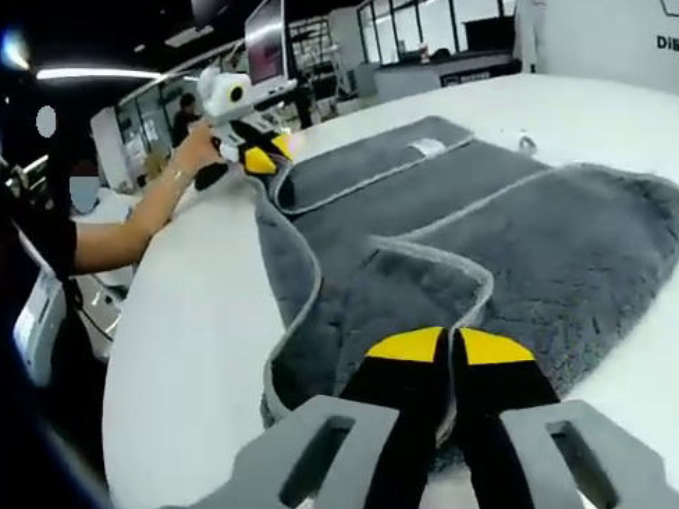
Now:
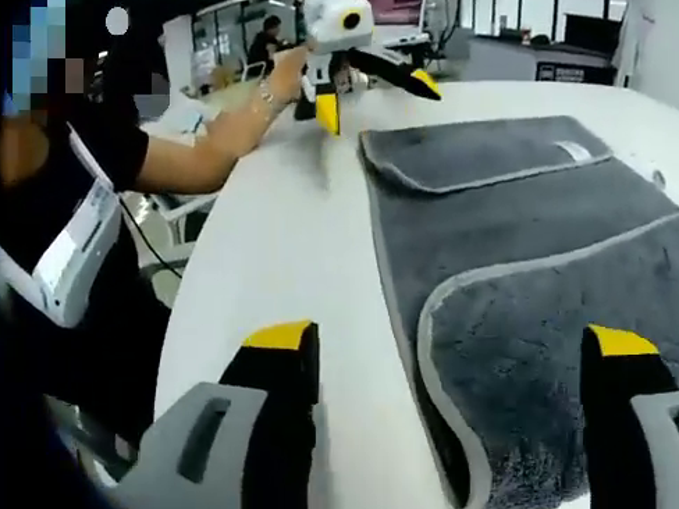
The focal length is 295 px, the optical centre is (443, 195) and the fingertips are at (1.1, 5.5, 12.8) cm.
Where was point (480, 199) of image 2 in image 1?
[322, 215]
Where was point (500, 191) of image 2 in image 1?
[341, 203]
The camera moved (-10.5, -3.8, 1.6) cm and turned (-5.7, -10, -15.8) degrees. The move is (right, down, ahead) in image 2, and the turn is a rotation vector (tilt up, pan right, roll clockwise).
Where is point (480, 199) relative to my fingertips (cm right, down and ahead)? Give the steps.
Match in image 1: (322, 215)
Lens distortion: too large to triangulate
Depth ≈ 27.9 cm
Right of the camera = (x − centre x) × depth / focal length = (480 − 443) × 27.9 / 295 = 3.5 cm
Down from the camera = (y − centre y) × depth / focal length = (199 − 195) × 27.9 / 295 = 0.4 cm
Offset = (right, down, depth) − fingertips = (3.5, 0.4, 27.9) − (1.1, 5.5, 12.8) = (2.4, -5.1, 15.1) cm
Would the fingertips close on that exact spot? no
